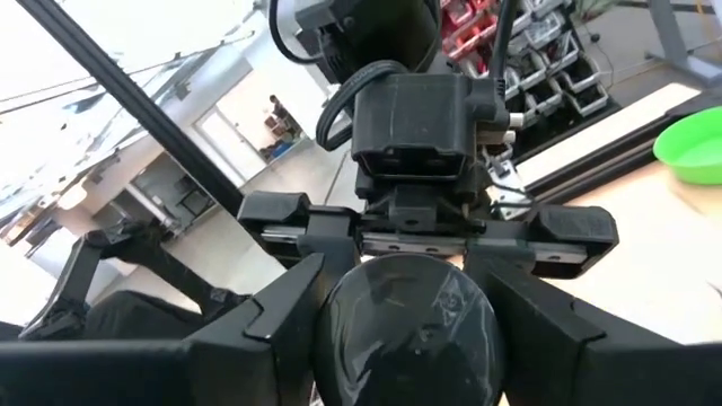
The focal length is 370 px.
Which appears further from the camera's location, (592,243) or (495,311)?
(592,243)

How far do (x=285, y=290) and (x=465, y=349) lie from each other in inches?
1.55

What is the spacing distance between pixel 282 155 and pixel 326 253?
5.16 meters

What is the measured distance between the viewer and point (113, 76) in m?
0.58

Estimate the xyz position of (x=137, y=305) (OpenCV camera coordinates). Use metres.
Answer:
(-0.692, 0.306, 1.110)

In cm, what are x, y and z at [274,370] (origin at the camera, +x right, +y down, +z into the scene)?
(-1.5, 2.9, 6.4)

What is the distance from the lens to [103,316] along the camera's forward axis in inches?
41.99

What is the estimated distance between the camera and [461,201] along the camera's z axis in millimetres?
172

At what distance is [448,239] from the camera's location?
0.18 meters

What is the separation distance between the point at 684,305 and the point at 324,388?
18.36 inches

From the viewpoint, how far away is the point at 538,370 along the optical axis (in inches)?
2.88

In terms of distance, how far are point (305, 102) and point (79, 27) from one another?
4623 mm

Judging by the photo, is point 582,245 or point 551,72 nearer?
point 582,245

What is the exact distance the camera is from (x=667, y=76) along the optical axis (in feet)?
6.69

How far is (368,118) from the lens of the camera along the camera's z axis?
0.14 meters

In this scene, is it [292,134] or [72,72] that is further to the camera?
[292,134]

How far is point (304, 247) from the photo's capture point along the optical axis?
17.9 centimetres

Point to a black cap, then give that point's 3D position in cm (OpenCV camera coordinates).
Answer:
(406, 328), at (0.9, 2.6, 7.7)
